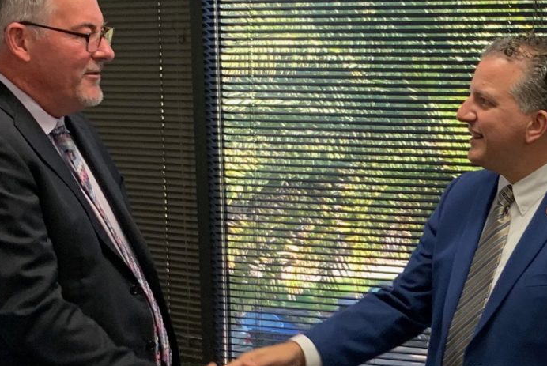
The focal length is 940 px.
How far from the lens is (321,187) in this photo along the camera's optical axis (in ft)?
11.0

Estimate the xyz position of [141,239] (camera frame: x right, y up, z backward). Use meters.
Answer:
(-0.33, -0.14, -2.36)

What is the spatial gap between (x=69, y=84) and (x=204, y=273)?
1.44m

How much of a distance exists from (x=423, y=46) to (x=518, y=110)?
1.11 m

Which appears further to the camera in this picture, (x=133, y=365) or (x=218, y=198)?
(x=218, y=198)

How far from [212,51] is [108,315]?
5.07 feet

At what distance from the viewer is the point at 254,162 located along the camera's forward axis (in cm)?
346

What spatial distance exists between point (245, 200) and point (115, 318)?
137 centimetres

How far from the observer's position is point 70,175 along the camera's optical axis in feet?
7.07

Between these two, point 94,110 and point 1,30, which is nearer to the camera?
point 1,30

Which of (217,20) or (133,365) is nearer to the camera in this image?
(133,365)

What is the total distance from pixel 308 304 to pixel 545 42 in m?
1.54

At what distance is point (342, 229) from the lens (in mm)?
3321

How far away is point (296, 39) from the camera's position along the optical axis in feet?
11.0

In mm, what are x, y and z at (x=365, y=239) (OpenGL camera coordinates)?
(323, -197, -3290)

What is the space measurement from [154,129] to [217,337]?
822mm

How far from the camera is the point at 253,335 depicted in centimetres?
350

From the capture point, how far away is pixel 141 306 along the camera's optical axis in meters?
2.23

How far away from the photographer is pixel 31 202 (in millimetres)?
2001

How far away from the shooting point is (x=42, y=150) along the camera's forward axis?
2096mm

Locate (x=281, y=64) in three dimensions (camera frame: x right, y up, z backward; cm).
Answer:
(3, 43, -339)
